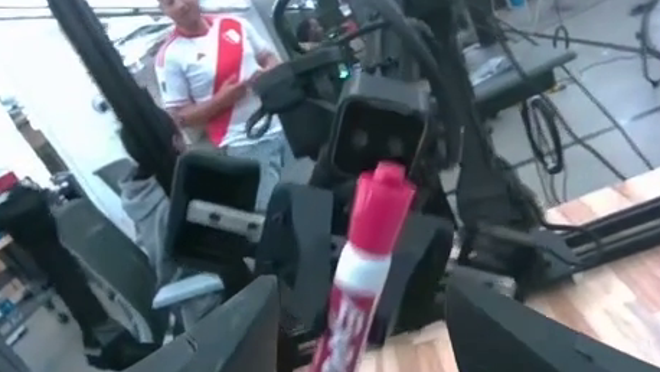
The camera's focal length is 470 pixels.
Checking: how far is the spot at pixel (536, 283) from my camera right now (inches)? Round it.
approximately 24in
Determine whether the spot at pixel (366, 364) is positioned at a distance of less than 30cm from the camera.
nope
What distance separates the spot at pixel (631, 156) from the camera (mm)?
approximately 2498mm
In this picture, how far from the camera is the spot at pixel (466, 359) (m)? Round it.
approximately 0.09m
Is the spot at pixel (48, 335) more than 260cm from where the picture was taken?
yep
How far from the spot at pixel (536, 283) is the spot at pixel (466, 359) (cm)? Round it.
approximately 57cm
